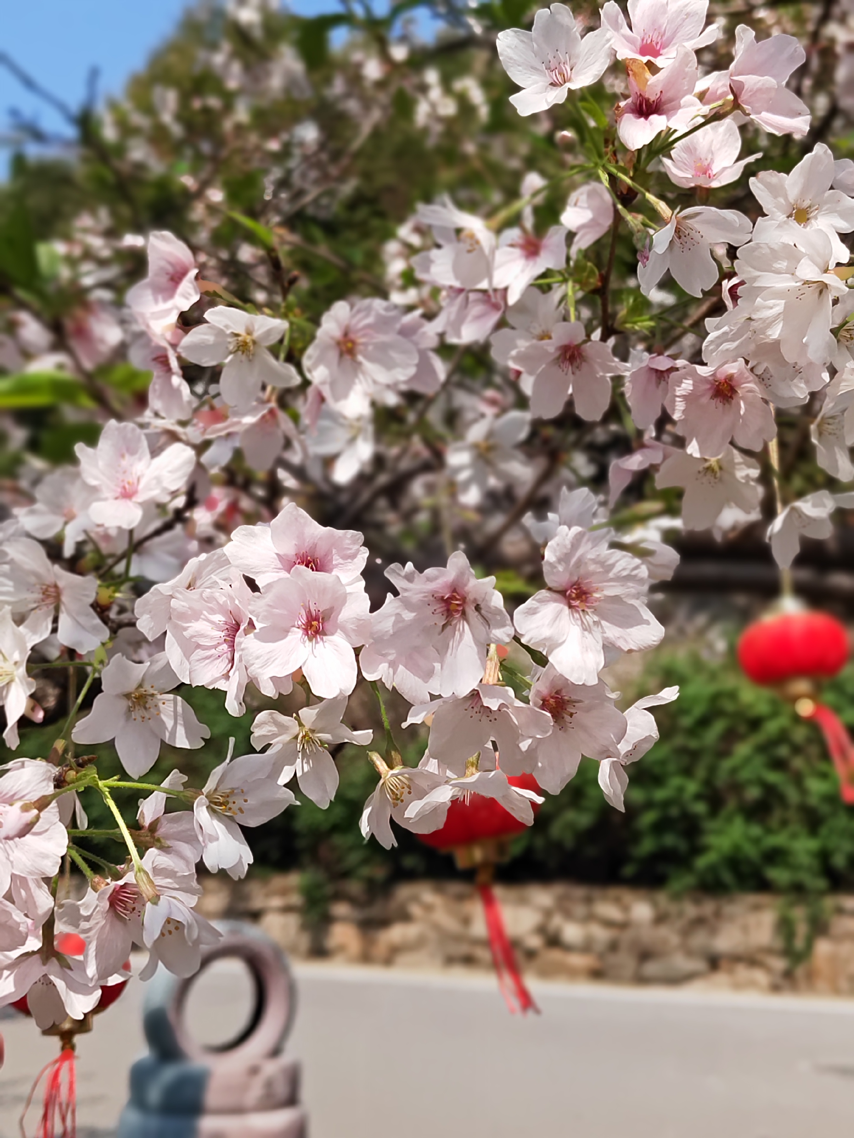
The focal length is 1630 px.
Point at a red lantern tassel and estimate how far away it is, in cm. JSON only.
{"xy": [504, 955], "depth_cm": 284.9}
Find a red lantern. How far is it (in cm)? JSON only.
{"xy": [482, 852], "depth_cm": 298.7}
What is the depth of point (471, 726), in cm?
163.5
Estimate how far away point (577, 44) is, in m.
1.814
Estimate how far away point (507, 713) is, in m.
1.636
